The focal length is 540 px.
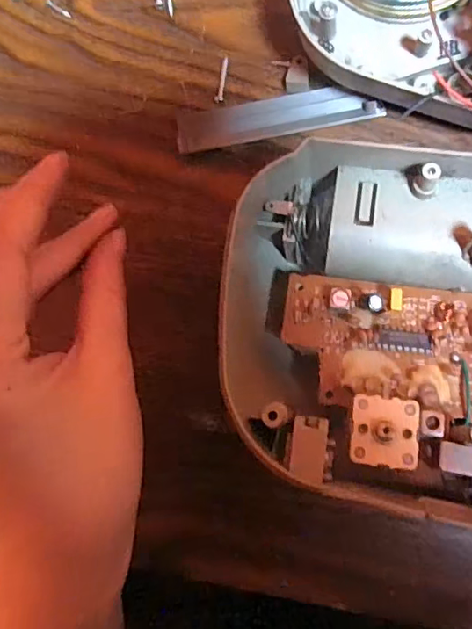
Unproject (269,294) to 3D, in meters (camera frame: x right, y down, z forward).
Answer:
(0.014, -0.008, 0.220)

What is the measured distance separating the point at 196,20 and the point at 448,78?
0.11m

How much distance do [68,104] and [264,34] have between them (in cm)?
9.3

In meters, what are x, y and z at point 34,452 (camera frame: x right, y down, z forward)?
(-0.054, 0.037, 0.158)

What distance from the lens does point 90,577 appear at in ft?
0.61

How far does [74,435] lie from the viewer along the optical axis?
6.54 inches

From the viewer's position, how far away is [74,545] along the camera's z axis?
179 mm

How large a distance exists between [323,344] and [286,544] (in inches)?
3.73

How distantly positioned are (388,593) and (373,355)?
0.11 m

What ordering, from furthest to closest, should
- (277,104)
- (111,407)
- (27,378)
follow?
(277,104)
(111,407)
(27,378)

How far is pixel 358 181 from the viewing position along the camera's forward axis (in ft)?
0.63

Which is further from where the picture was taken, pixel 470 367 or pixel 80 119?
pixel 80 119

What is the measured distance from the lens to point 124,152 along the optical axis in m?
0.24

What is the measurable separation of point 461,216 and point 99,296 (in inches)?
5.06

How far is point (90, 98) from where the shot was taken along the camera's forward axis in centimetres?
24.5

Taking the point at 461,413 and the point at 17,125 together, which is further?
the point at 17,125

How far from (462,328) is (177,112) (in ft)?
0.49

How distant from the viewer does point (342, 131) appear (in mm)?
228

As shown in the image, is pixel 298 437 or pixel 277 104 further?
pixel 277 104

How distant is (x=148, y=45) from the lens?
24.0cm

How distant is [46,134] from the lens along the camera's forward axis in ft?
0.82

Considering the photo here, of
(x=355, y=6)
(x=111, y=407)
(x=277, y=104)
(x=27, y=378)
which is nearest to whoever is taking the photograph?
(x=27, y=378)

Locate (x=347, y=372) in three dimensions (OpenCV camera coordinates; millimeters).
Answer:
(40, 20, 192)
